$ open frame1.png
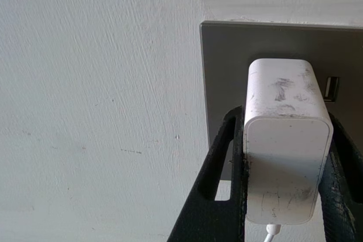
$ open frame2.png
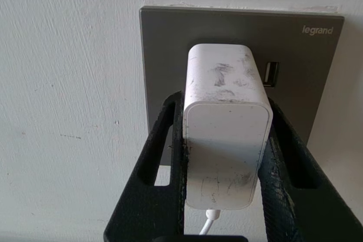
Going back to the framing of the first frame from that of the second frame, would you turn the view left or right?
left
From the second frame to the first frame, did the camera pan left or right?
left
